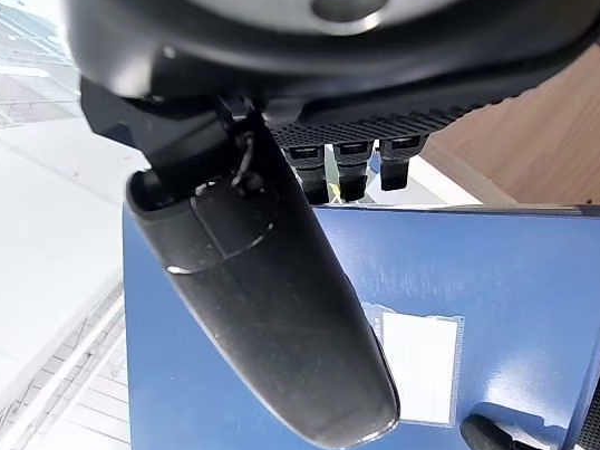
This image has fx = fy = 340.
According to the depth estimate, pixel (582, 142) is 0.567 metres from the camera.
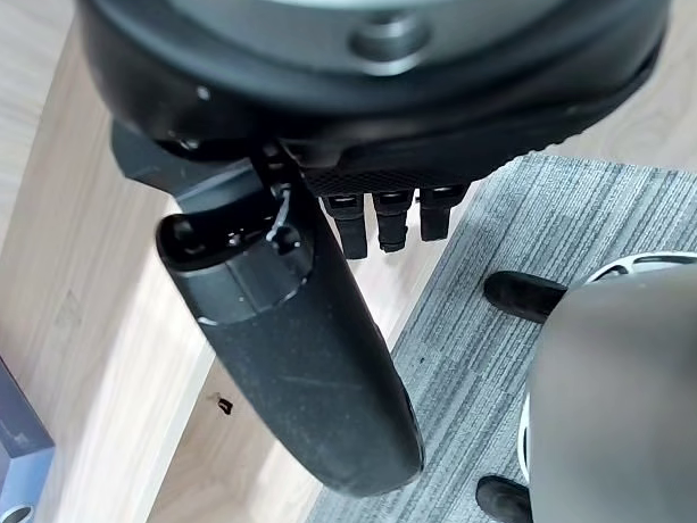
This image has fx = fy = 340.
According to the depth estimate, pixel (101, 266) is 0.244 metres from the camera.
